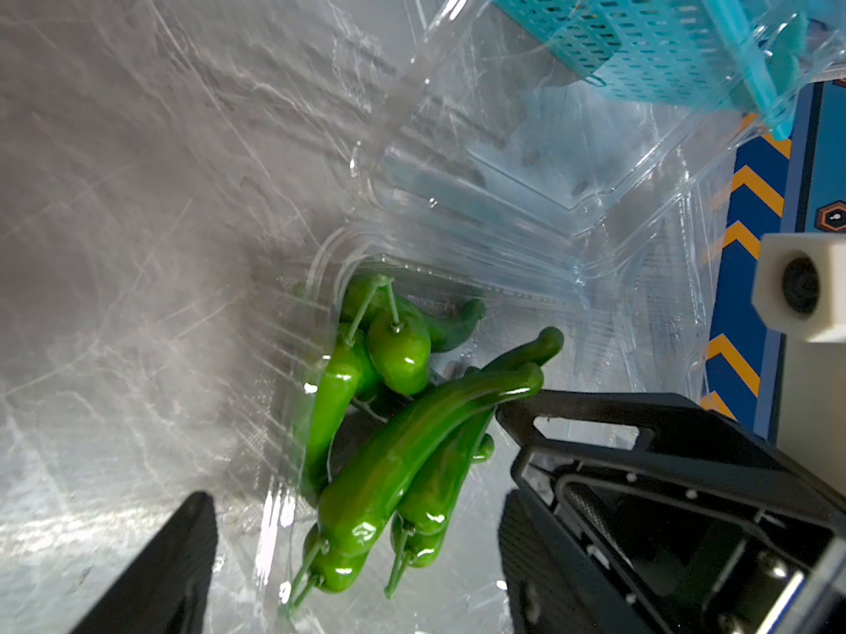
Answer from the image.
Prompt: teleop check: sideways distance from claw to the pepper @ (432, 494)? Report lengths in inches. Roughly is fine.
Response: Just about 1 inch right.

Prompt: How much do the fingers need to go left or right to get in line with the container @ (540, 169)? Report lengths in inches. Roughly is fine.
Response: That's 4 inches right.

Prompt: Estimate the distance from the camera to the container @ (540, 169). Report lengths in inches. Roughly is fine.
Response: I'd say 11 inches.

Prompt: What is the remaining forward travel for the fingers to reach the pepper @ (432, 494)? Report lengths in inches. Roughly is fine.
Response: Approximately 2 inches.

